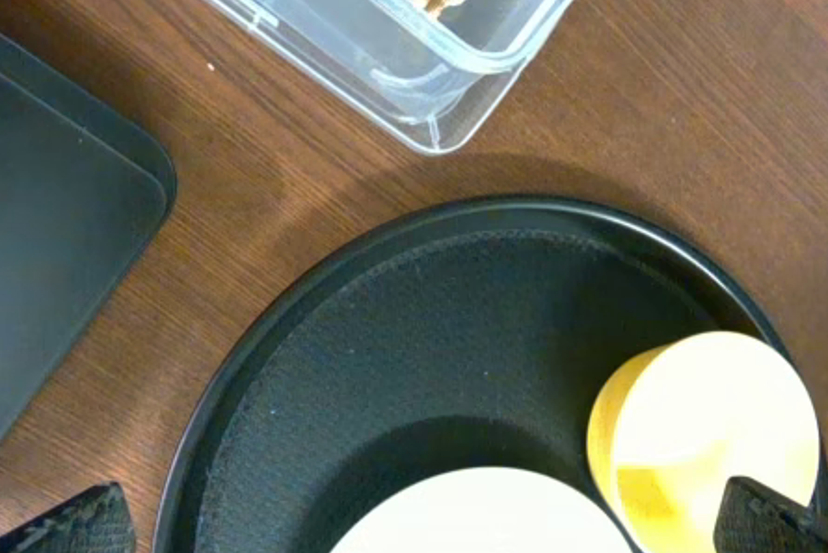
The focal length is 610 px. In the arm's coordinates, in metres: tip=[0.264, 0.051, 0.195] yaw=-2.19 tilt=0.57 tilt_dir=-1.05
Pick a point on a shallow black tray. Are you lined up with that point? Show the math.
Shallow black tray: pixel (4, 187)
Going straight down, the gripper lands at: (318, 392)
Error right in the picture ~ -0.137 m
Error up in the picture ~ 0.090 m
Picture right, in the arm's axes = (cos(yaw), sin(yaw)) = (cos(-2.19), sin(-2.19)) = (-0.580, -0.814)
Picture up, in the arm's axes = (-sin(yaw), cos(yaw)) = (0.814, -0.580)
Move = error right * picture right + error up * picture up = -0.137 * (-0.580, -0.814) + 0.090 * (0.814, -0.580) = (0.153, 0.059) m
Target = tip + move = (0.264, 0.051) + (0.153, 0.059) = (0.417, 0.110) m
Length of the move = sqrt(0.153**2 + 0.059**2) = 0.164 m
Lined up (within 0.02 m)? 0.164 >= 0.02, so no
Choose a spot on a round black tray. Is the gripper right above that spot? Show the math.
Round black tray: pixel (425, 362)
Going straight down, the gripper lands at: (318, 392)
Error right in the picture ~ 0.053 m
Error up in the picture ~ 0.013 m
Picture right, in the arm's axes = (cos(yaw), sin(yaw)) = (cos(-2.19), sin(-2.19)) = (-0.580, -0.814)
Picture up, in the arm's axes = (-sin(yaw), cos(yaw)) = (0.814, -0.580)
Move = error right * picture right + error up * picture up = 0.053 * (-0.580, -0.814) + 0.013 * (0.814, -0.580) = (-0.020, -0.051) m
Target = tip + move = (0.264, 0.051) + (-0.020, -0.051) = (0.244, 0.000) m
Length of the move = sqrt((-0.020)**2 + (-0.051)**2) = 0.055 m
Lined up (within 0.02 m)? 0.055 >= 0.02, so no
